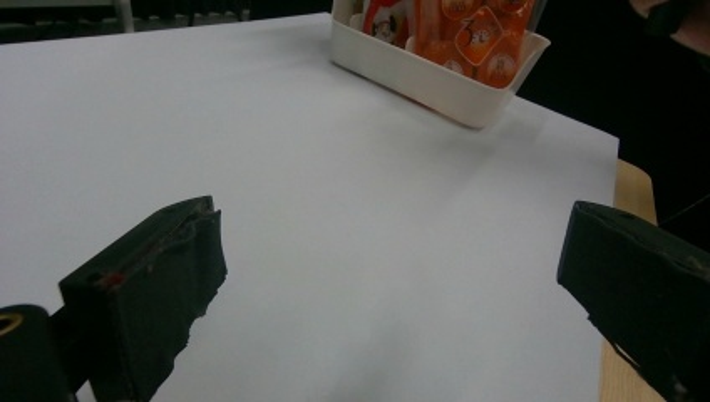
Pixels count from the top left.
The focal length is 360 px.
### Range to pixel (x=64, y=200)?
~19.8 centimeters

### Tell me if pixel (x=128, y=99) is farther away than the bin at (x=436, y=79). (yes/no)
no

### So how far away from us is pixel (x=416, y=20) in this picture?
~38.9 centimeters

